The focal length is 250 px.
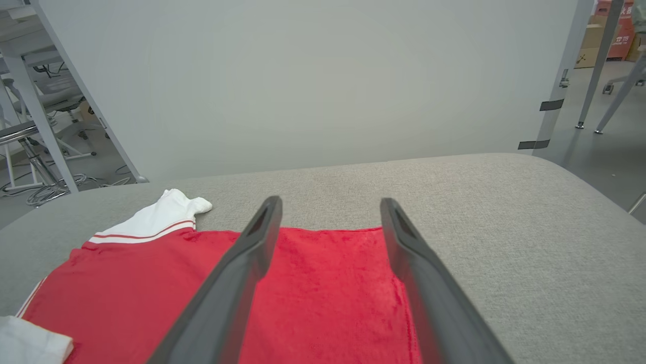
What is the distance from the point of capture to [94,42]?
2.003ft

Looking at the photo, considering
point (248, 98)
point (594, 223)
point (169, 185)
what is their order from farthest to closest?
point (248, 98) → point (169, 185) → point (594, 223)

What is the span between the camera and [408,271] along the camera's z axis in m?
0.078

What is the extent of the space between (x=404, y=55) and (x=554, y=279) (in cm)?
46.3

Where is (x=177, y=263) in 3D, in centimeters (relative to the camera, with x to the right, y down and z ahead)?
(-17.3, 9.9, 29.4)

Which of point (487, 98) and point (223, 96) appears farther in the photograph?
point (223, 96)

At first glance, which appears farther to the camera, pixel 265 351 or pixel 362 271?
pixel 362 271

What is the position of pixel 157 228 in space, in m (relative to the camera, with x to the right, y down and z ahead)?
(-0.238, 0.069, 0.354)

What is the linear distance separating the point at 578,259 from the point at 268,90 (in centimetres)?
61.2

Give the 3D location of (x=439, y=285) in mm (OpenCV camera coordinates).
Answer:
(32, 29, 68)

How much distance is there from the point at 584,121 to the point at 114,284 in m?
1.929

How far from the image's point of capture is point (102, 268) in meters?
0.306

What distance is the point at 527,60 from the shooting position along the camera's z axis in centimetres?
48.3

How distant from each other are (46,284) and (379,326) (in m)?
0.414

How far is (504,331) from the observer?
191 mm

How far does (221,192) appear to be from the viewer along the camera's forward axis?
0.429 metres

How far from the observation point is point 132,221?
378 mm

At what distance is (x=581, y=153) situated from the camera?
3.488 feet

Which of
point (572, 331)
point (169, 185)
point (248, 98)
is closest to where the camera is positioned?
point (572, 331)

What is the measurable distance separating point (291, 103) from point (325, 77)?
10.4cm

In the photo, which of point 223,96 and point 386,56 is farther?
point 223,96

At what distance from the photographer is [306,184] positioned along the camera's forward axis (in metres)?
0.415

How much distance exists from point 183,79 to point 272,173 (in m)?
0.388
